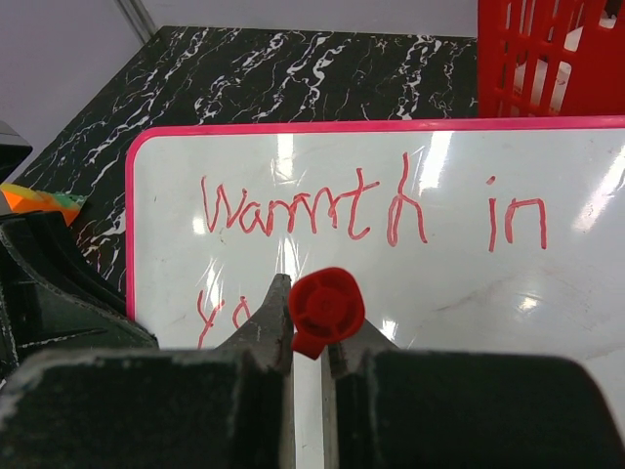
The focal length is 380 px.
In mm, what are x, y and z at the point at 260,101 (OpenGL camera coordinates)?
(-80, 196, -542)

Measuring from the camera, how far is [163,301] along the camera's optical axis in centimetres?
25.3

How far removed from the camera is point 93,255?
45.0 centimetres

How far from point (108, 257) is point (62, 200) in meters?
0.105

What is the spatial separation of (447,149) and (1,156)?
0.832ft

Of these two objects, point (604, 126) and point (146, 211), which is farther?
point (146, 211)

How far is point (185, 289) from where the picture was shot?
24.8 centimetres

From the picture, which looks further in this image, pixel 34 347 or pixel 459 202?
pixel 34 347

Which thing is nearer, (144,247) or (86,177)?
(144,247)

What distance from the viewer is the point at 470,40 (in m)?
0.520

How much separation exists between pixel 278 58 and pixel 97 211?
13.68 inches

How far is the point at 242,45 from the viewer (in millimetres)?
633

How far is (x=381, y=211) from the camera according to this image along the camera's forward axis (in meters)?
0.209

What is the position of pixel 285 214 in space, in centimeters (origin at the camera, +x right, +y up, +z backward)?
(-1.8, 1.4, -22.4)

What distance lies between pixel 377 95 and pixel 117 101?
42.5 cm

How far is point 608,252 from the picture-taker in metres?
0.179

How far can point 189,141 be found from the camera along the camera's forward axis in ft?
0.783
